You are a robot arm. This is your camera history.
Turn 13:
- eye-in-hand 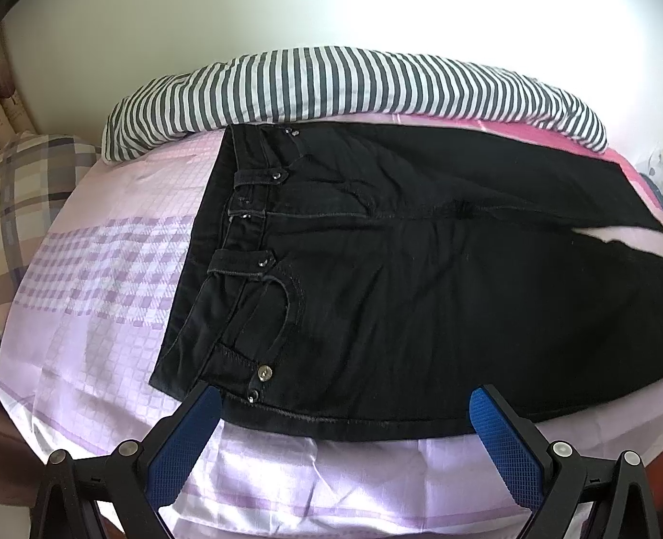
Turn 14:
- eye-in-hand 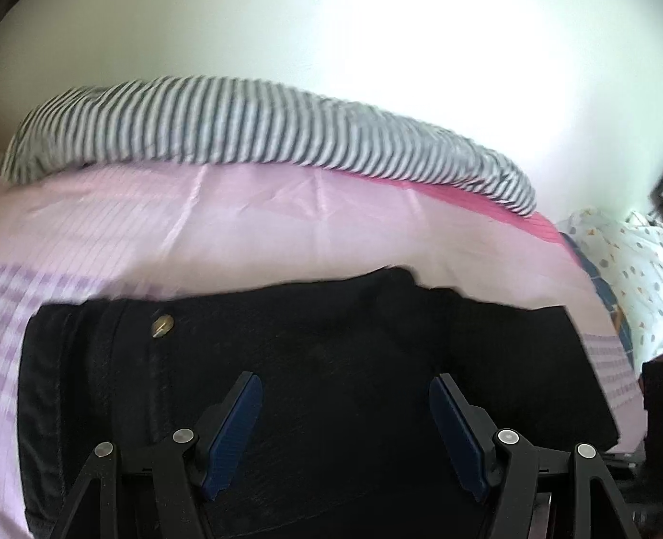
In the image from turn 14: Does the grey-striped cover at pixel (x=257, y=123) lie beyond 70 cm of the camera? no
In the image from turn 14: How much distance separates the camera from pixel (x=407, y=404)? 18.3 cm
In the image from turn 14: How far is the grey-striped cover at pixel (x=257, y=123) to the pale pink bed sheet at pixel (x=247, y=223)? 14.2 cm
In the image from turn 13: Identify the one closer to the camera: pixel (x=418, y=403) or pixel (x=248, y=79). pixel (x=418, y=403)
